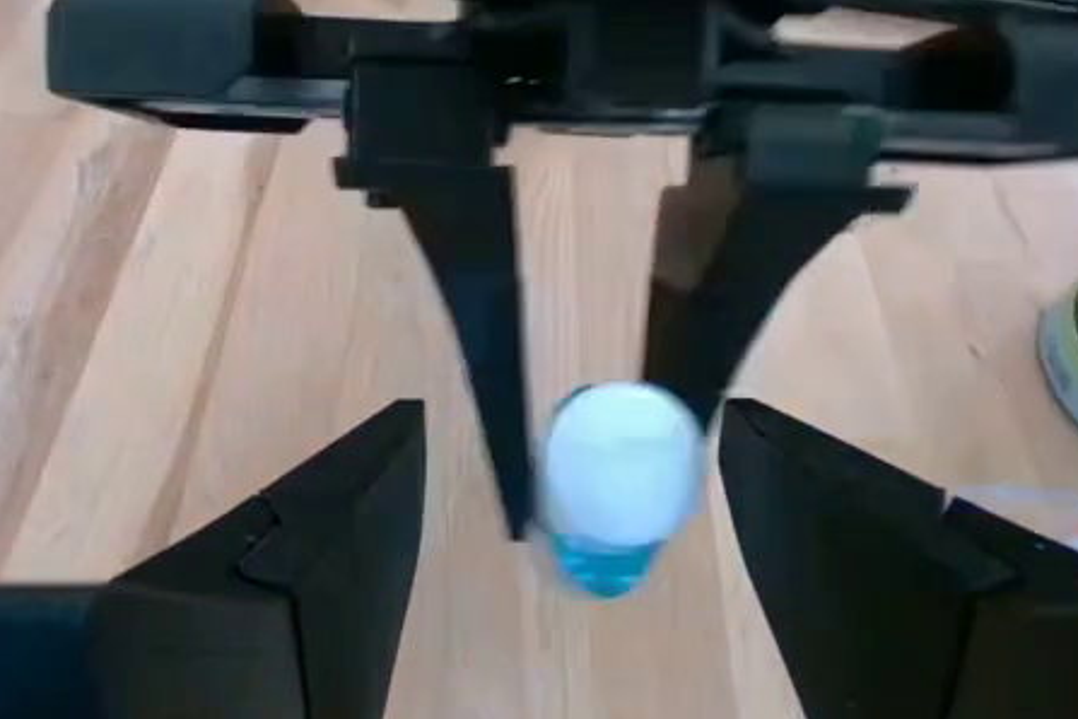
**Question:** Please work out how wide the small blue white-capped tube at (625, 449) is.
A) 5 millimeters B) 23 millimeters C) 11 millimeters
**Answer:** B

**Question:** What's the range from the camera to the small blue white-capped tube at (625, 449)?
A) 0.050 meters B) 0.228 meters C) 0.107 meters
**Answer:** C

